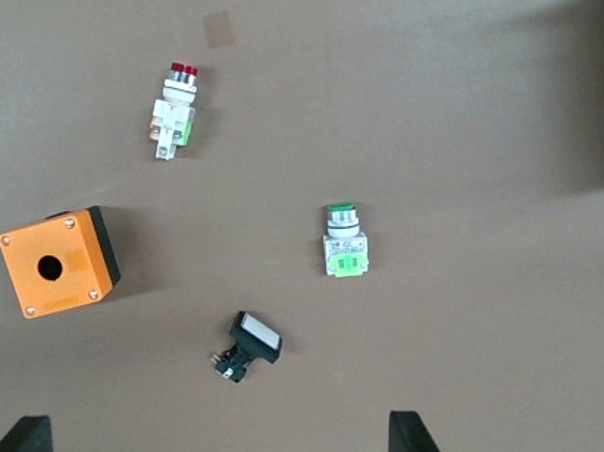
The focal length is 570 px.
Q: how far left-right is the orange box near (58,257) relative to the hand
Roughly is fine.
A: 16 cm to the left
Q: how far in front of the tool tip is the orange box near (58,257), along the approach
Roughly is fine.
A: 31 cm
